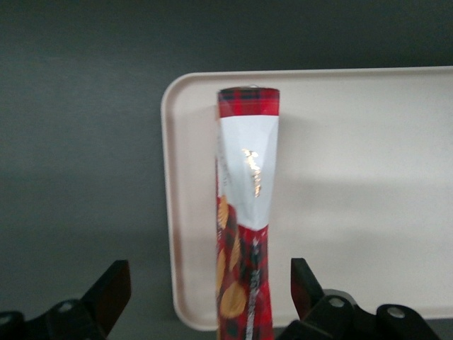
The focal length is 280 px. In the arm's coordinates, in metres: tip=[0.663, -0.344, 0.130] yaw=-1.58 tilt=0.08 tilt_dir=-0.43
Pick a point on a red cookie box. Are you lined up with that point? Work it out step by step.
Red cookie box: at (245, 212)
Spot straight below the gripper: (212, 213)
Error right in the picture ≈ 0.021 m
Error up in the picture ≈ 0.037 m
Picture right, in the arm's axes = (cos(yaw), sin(yaw)) = (cos(-1.58), sin(-1.58)) = (-0.009, -1.000)
Picture up, in the arm's axes = (-sin(yaw), cos(yaw)) = (1.000, -0.009)
Move = error right × picture right + error up × picture up = 0.021 × (-0.009, -1.000) + 0.037 × (1.000, -0.009) = (0.037, -0.021) m
New position = tip + move = (0.663, -0.344) + (0.037, -0.021) = (0.700, -0.365) m
Length of the move = √(0.037² + (-0.021)²) = 0.043 m
Lined up (within 0.02 m)? 0.043 ≥ 0.02, so no
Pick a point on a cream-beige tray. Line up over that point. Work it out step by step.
Cream-beige tray: at (354, 177)
Spot straight below the gripper: (212, 213)
Error right in the picture ≈ 0.149 m
Error up in the picture ≈ 0.036 m
Picture right, in the arm's axes = (cos(yaw), sin(yaw)) = (cos(-1.58), sin(-1.58)) = (-0.009, -1.000)
Picture up, in the arm's axes = (-sin(yaw), cos(yaw)) = (1.000, -0.009)
Move = error right × picture right + error up × picture up = 0.149 × (-0.009, -1.000) + 0.036 × (1.000, -0.009) = (0.035, -0.149) m
New position = tip + move = (0.663, -0.344) + (0.035, -0.149) = (0.698, -0.493) m
Length of the move = √(0.035² + (-0.149)²) = 0.153 m
Lined up before the move (within 0.02 m)? 0.153 ≥ 0.02, so no
